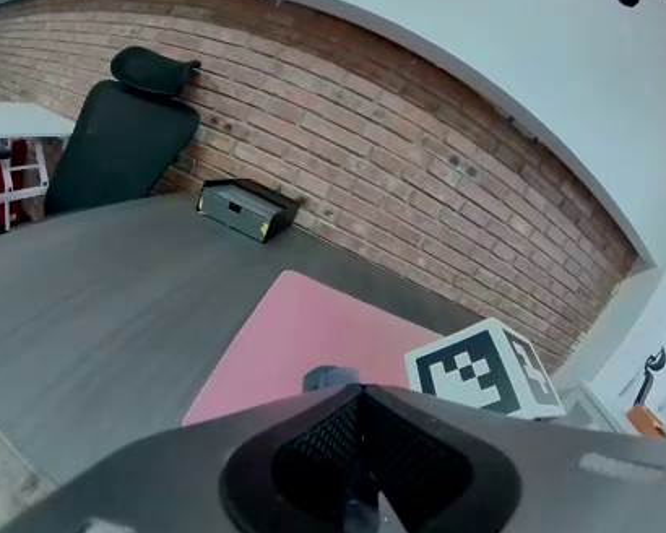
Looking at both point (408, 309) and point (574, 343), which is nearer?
point (408, 309)

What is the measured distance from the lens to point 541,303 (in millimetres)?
840

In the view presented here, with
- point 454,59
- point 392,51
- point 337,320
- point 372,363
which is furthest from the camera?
point 392,51

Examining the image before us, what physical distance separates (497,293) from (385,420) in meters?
0.996

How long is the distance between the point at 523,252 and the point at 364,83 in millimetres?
840

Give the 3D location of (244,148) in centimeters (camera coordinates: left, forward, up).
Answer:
(30.5, 77.5, 39.7)

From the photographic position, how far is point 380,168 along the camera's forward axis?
0.751 meters

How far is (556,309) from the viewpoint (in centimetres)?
84.3

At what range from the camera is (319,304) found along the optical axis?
466mm

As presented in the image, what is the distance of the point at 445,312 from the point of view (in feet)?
2.435

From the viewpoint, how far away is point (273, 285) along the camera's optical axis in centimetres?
45.5

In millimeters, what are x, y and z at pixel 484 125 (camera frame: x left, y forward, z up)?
(-493, 659, 476)

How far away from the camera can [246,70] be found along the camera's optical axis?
688 mm

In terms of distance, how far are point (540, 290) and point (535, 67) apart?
2.765 feet

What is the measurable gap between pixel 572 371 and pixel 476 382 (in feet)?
4.766

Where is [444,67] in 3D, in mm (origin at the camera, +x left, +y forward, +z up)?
(-317, 571, 604)

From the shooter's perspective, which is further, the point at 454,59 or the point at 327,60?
the point at 327,60

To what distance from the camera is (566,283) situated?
2.617 ft

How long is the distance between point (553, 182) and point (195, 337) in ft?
3.723

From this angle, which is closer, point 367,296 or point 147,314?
point 147,314

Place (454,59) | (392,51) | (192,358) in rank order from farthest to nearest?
1. (392,51)
2. (454,59)
3. (192,358)

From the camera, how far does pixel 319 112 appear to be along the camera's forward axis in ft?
2.351

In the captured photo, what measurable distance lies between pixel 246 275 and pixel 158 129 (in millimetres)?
632
